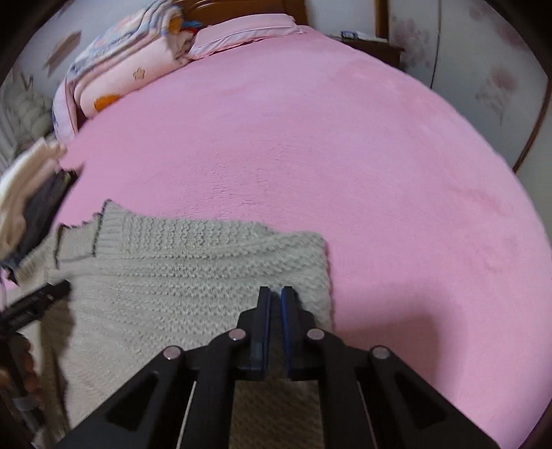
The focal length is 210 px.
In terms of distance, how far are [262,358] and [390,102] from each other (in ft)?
1.106

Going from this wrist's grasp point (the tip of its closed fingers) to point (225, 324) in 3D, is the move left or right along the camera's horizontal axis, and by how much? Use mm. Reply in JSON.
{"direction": "left", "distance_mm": 29}

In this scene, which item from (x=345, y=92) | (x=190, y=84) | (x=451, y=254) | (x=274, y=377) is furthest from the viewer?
(x=190, y=84)

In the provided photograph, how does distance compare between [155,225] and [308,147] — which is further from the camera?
[308,147]

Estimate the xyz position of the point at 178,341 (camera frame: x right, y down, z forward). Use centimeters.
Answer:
(-5.9, 6.1, 10.5)

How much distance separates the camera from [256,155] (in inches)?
7.77

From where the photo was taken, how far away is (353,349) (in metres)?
0.068

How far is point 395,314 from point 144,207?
239mm

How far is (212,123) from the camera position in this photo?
0.256 m

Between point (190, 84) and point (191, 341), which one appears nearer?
point (191, 341)

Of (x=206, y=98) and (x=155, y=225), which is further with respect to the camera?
(x=206, y=98)

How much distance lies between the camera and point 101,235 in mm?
167

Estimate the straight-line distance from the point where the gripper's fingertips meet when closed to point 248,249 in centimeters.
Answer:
3.5

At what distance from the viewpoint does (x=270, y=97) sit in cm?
27.0

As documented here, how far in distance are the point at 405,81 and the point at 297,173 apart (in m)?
0.374

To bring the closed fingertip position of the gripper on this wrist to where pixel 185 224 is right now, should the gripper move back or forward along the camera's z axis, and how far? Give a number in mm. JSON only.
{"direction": "forward", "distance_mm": 25}

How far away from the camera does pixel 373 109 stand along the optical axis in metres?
0.220

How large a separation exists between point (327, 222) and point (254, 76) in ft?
1.311

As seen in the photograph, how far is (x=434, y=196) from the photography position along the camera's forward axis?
139mm

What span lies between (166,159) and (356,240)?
0.240 m

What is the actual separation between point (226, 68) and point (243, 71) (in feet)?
0.386

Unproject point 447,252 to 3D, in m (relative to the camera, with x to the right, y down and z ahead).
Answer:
(0.121, 0.010, 0.112)

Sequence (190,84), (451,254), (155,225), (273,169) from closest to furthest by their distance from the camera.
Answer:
1. (451,254)
2. (155,225)
3. (273,169)
4. (190,84)

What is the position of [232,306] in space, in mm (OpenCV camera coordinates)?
(-25, 38, 111)

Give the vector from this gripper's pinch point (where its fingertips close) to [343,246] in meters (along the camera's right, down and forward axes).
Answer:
(0.042, -0.031, 0.002)

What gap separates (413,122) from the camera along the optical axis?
0.651 feet

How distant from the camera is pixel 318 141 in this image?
7.65 inches
